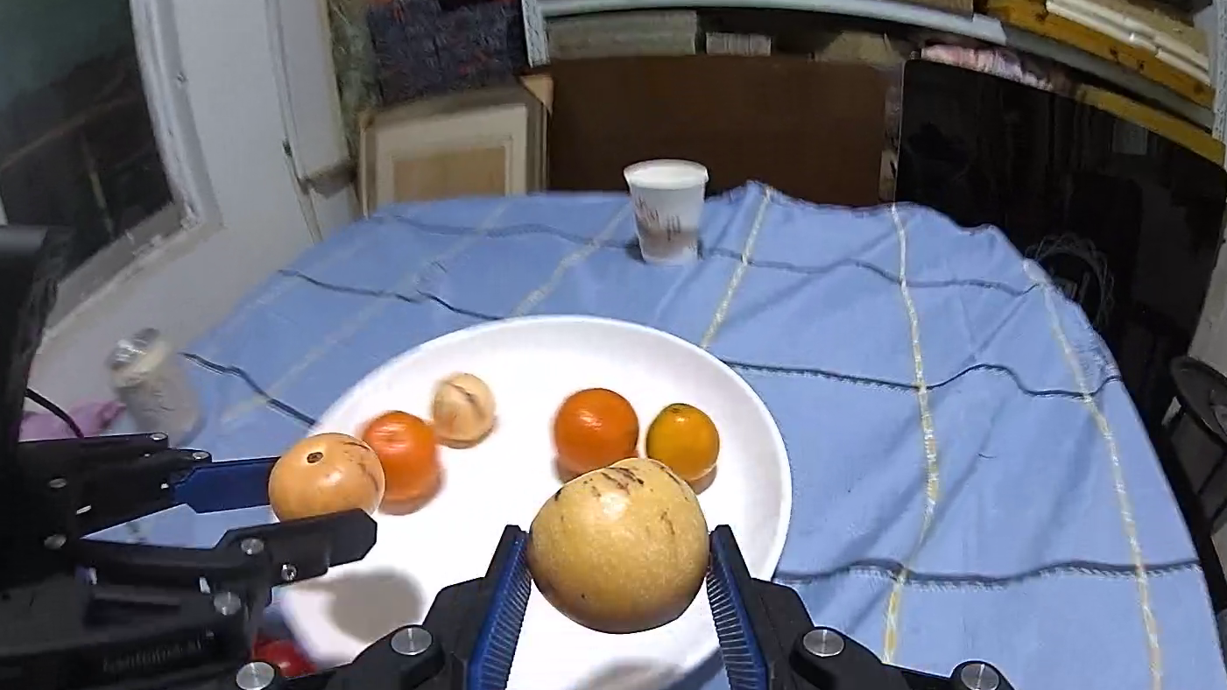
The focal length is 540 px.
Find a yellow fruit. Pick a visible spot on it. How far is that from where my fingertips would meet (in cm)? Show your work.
Where the fingertips would meet: pixel (624, 553), depth ≈ 12.9 cm
Yellow fruit: pixel (618, 548), depth ≈ 10.2 cm
Forward = object depth − fingertip depth = 10.2 − 12.9 = -2.7 cm
Right of the fingertips ≈ -0.1 cm
Down from the fingertips ≈ -0.9 cm
Distance = √(forward² + right² + down²) = √((-2.7)² + (-0.1)² + (-0.9)²) = 2.8 cm
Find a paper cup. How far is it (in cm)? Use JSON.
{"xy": [667, 188], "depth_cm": 43.3}
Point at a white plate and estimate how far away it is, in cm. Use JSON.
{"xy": [570, 674], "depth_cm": 19.6}
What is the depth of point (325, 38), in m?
1.175
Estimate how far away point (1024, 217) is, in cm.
92.7
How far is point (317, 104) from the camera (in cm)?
125.9
